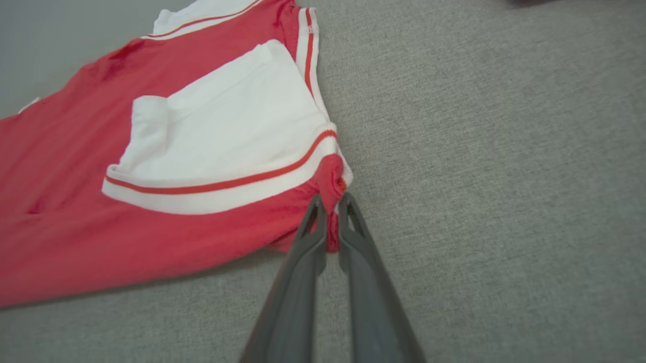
<question>What's the camera's distance to the spot at pixel (63, 296)? Reply in plain English.</question>
<answer>Estimated at 15.4 cm.</answer>
<question>depth from camera for the spot at pixel (182, 73)
Reply in plain English.</question>
<answer>About 20.1 cm from the camera.</answer>
<question>camera to the spot at pixel (550, 158) distance pls
Reply in plain English.</question>
<answer>It's 11.4 cm away.</answer>
<question>Find the depth of the spot at pixel (197, 311). Reply in plain English.</question>
<answer>It's roughly 13.1 cm from the lens.</answer>
<question>Camera distance of the spot at pixel (204, 288)? Reply in plain English.</question>
<answer>The depth is 13.4 cm.</answer>
